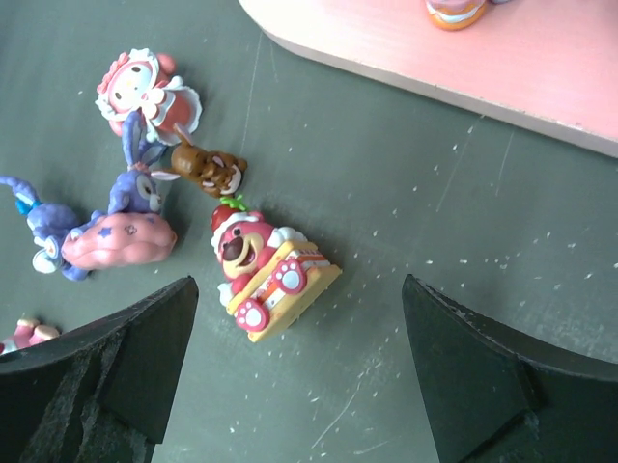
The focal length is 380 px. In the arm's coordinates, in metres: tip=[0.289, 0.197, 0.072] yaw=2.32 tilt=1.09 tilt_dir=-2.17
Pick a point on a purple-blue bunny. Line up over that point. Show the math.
Purple-blue bunny: at (133, 193)
Spot straight below the gripper: (328, 288)
Error right in the image ≈ -0.112 m
Error up in the image ≈ 0.054 m
Image right, in the arm's axes = (cos(yaw), sin(yaw)) = (cos(2.32), sin(2.32)) = (-0.681, 0.732)
Image up, in the arm's axes = (-sin(yaw), cos(yaw)) = (-0.732, -0.681)
Move = error right * image right + error up * image up = -0.112 * (-0.681, 0.732) + 0.054 * (-0.732, -0.681) = (0.037, -0.119) m
New position = tip + move = (0.289, 0.197) + (0.037, -0.119) = (0.326, 0.078) m
Length of the move = sqrt(0.037^2 + (-0.119)^2) = 0.125 m
Lined up already (within 0.02 m)? 0.125 >= 0.02, so no
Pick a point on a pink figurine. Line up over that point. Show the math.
Pink figurine: at (138, 81)
Spot straight below the gripper: (328, 288)
Error right in the image ≈ -0.116 m
Error up in the image ≈ 0.126 m
Image right, in the arm's axes = (cos(yaw), sin(yaw)) = (cos(2.32), sin(2.32)) = (-0.681, 0.732)
Image up, in the arm's axes = (-sin(yaw), cos(yaw)) = (-0.732, -0.681)
Move = error right * image right + error up * image up = -0.116 * (-0.681, 0.732) + 0.126 * (-0.732, -0.681) = (-0.013, -0.171) m
New position = tip + move = (0.289, 0.197) + (-0.013, -0.171) = (0.276, 0.026) m
Length of the move = sqrt((-0.013)^2 + (-0.171)^2) = 0.171 m
Lined up already (within 0.02 m)? 0.171 >= 0.02, so no
